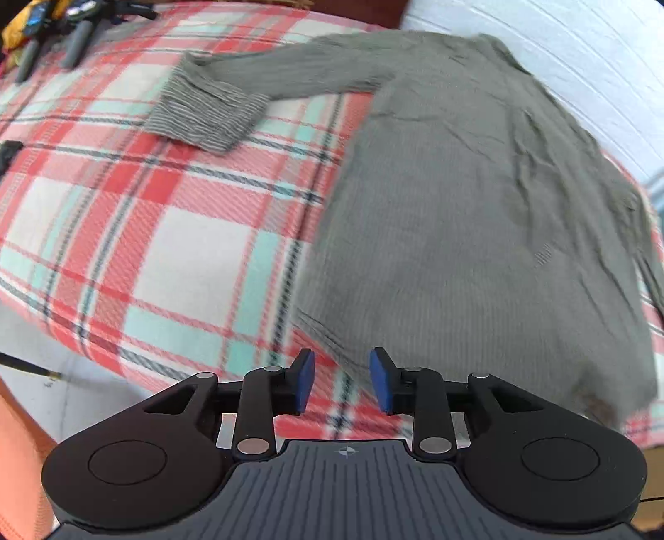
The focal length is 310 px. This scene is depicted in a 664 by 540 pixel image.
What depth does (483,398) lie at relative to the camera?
0.232 ft

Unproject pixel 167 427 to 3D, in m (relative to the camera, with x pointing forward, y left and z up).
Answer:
(0.053, 0.039, -0.033)

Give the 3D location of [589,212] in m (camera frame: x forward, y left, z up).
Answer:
(0.277, -0.289, 0.074)

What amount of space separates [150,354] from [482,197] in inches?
10.69

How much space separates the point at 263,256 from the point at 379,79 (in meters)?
0.22

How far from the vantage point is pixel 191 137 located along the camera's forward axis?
0.671 feet

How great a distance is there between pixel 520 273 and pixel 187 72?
0.35 meters

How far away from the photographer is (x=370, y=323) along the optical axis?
0.18 metres

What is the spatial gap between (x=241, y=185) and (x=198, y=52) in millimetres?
215

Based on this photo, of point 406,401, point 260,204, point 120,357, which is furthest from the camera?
point 260,204

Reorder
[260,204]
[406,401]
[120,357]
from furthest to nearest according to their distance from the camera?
[260,204], [120,357], [406,401]

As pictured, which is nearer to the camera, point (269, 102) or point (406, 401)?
point (406, 401)

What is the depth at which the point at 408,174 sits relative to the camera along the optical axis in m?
0.23

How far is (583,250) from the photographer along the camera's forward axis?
251 millimetres

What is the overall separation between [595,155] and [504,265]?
328mm

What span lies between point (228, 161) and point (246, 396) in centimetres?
18.5

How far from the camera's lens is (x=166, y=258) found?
0.569ft

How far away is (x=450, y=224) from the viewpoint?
22.2 centimetres

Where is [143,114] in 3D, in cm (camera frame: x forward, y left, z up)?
(20.4, 18.1, 14.3)

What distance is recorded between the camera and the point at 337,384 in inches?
6.74

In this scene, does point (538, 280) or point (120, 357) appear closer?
point (120, 357)

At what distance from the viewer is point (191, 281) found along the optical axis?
0.17 meters

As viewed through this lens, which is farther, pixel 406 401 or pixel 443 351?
pixel 443 351
